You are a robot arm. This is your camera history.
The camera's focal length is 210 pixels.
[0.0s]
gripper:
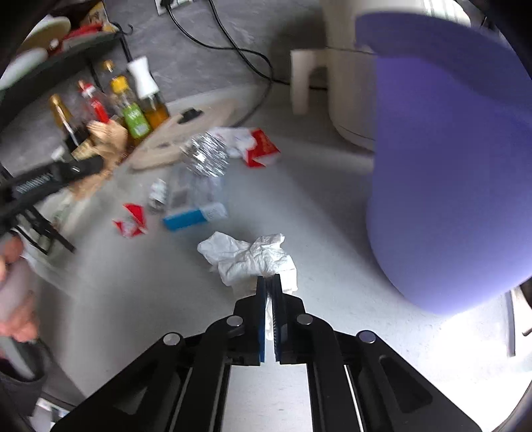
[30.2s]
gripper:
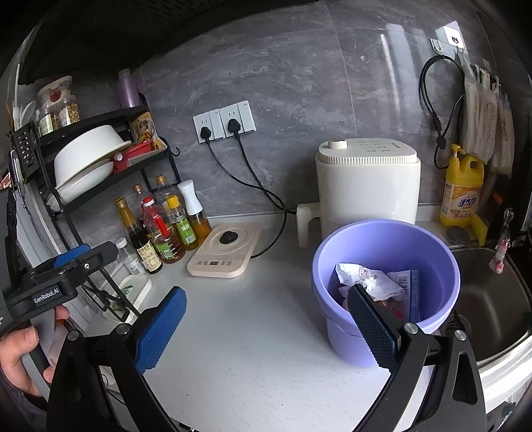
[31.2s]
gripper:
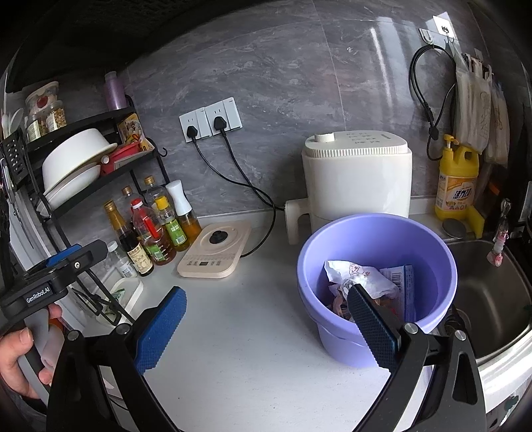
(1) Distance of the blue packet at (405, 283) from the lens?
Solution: The blue packet at (405, 283) sits about 222 mm away.
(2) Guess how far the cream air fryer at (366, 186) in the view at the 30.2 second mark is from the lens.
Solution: Maybe 288 mm.
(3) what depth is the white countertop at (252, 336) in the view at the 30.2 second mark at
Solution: 338 mm from the camera.
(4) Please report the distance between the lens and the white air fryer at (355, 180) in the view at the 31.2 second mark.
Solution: I'd estimate 278 mm.
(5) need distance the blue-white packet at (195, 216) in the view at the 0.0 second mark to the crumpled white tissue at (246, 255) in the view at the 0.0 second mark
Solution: My estimate is 89 mm.
